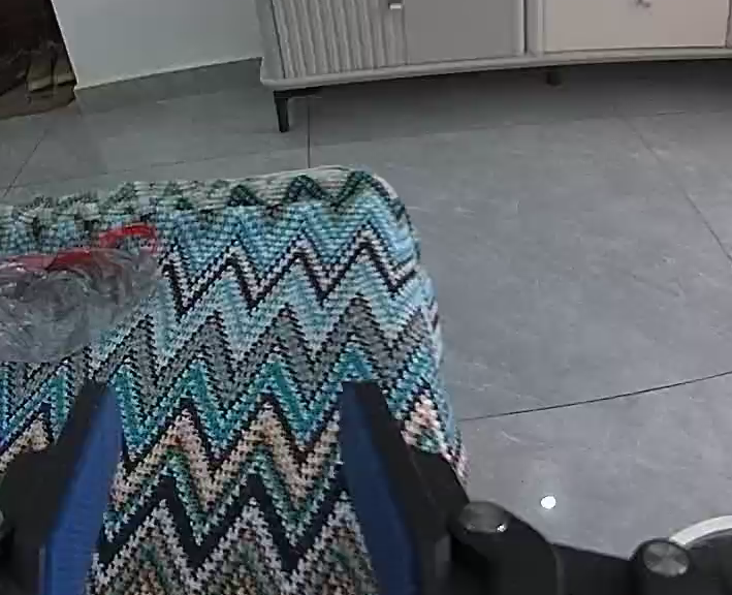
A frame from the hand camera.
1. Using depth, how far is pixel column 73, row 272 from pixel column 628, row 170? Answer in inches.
47.0 in.
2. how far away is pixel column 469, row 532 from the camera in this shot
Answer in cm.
8.4 cm.
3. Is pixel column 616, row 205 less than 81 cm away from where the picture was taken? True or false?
False.
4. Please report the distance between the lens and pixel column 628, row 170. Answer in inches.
50.2 in.
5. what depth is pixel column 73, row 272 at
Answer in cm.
39.7 cm.
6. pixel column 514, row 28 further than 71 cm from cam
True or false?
True.
